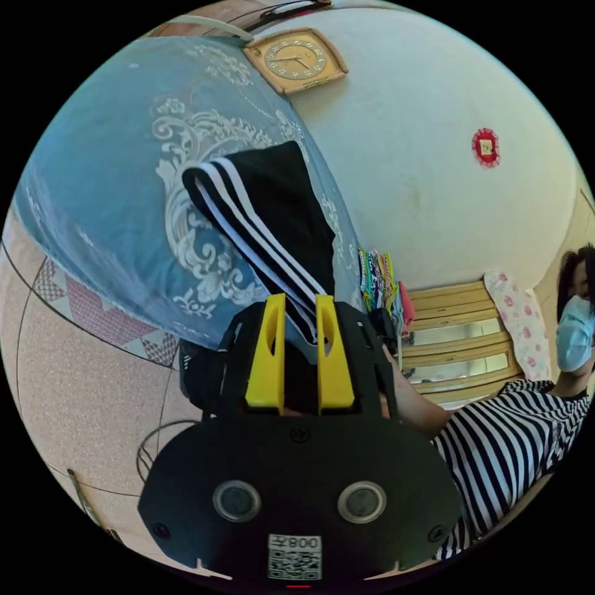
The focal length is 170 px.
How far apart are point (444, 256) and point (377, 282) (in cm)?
115.8

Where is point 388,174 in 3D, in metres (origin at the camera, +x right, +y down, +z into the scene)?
(0.669, -0.986, 1.012)

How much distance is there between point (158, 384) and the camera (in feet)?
2.100

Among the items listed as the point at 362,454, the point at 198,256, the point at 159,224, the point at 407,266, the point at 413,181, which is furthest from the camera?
the point at 407,266

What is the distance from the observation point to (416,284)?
80.74 inches

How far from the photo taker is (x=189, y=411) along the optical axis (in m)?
0.757

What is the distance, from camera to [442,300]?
6.092 feet

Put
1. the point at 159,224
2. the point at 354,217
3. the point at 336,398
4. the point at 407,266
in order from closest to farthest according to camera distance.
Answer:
the point at 336,398 → the point at 159,224 → the point at 354,217 → the point at 407,266

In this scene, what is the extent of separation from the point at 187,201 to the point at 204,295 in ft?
0.455

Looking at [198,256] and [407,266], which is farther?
[407,266]

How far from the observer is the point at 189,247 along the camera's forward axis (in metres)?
0.203

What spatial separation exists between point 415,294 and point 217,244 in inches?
99.49

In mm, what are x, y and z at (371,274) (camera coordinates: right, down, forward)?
(583, -238, 1352)

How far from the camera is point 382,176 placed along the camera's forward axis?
1038 mm

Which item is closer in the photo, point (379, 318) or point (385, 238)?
point (379, 318)

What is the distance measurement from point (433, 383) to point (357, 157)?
8.030 ft

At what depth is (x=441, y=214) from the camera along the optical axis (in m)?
1.165

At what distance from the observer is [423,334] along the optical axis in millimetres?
1920

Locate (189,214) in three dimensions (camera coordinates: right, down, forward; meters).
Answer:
(-0.154, -0.123, 0.193)

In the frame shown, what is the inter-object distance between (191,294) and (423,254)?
2138 millimetres

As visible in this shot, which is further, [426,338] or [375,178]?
[426,338]

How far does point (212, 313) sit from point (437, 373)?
2.457 metres

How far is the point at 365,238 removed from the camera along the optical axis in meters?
1.600
